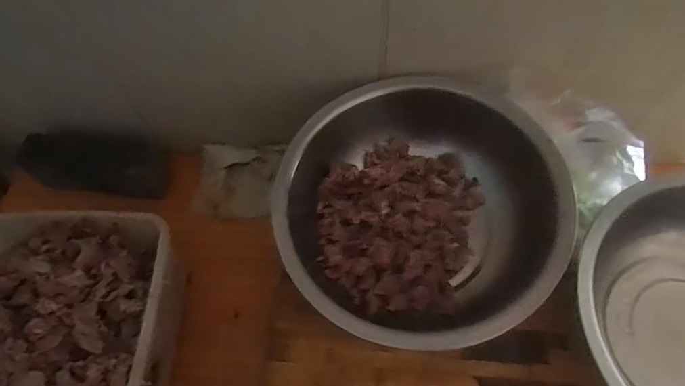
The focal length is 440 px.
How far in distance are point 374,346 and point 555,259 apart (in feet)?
0.803

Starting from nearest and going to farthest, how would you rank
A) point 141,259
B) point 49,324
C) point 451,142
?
point 49,324 < point 141,259 < point 451,142

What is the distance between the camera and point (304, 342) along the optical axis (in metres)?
0.575

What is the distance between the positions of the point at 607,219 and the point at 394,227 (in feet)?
0.829

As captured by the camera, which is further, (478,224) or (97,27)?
(97,27)

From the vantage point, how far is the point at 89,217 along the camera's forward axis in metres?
0.622

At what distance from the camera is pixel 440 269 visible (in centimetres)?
56.4

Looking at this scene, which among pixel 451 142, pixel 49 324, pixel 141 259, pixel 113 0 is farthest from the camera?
pixel 113 0

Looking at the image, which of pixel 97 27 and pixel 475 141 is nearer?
pixel 475 141

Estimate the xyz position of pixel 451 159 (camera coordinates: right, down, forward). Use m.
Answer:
(0.162, -0.050, 0.649)

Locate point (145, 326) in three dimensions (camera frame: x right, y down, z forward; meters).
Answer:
(-0.236, 0.160, 0.524)

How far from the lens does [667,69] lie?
587mm

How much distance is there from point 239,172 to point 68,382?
392 millimetres

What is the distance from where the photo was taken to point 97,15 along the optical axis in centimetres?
90.1

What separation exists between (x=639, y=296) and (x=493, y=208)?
0.213 metres

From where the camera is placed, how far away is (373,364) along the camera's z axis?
1.827 ft

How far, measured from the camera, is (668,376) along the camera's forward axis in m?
0.537

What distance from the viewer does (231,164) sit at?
767 millimetres

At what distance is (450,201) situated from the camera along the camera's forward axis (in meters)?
0.627

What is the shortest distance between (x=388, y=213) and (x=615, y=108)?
0.387 metres

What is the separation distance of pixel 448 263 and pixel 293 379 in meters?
0.249

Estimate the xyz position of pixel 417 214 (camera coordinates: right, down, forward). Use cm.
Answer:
(10.2, 2.9, 59.5)
